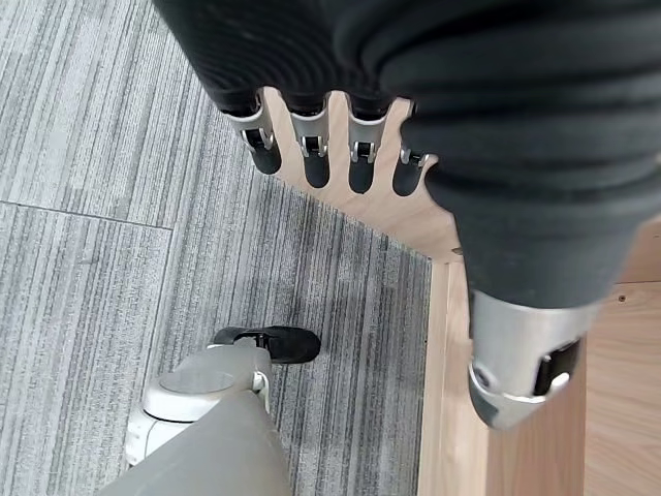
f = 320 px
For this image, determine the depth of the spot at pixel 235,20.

6.3 cm

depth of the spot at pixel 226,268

57.5 cm

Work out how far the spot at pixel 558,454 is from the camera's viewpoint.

62.2 cm

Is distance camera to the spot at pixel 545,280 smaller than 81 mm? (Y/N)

Y

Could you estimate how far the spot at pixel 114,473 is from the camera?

49.8 cm

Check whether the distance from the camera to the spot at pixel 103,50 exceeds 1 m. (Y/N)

N

